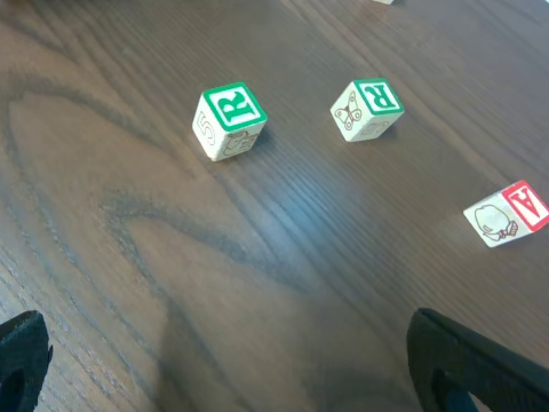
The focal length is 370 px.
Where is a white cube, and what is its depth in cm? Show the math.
Location: (511, 213)
Edges: (498, 193), (520, 237)
Apparent span = sqrt((520 - 498)^2 + (237 - 193)^2) = 49 px
Actual span ≈ 3.1 cm
Distance = focal length * actual span / apparent span = 370 * 3.1 / 49 = 23.4 cm
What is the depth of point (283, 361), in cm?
18.3
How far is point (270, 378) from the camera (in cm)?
17.8
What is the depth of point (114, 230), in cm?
19.0
